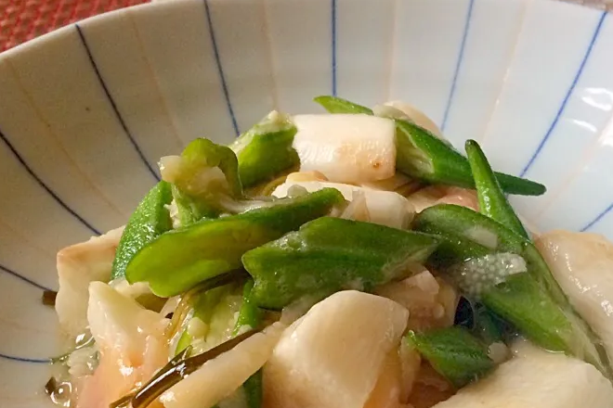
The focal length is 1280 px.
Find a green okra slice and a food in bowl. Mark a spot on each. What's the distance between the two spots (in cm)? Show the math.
Green okra slice: at (224, 240), depth ~ 24.0 cm
Food in bowl: at (359, 342), depth ~ 22.9 cm
Gap across the image ~ 3.1 cm
Depth gap = 24.0 - 22.9 = 1.1 cm
Distance = sqrt(gap across the image**2 + depth gap**2) = sqrt(3.1**2 + 1.1**2) = 3.3 cm
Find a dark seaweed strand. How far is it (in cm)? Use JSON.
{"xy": [174, 375], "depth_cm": 23.0}
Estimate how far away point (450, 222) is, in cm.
25.5
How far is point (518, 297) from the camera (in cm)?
24.7
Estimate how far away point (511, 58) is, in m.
0.316
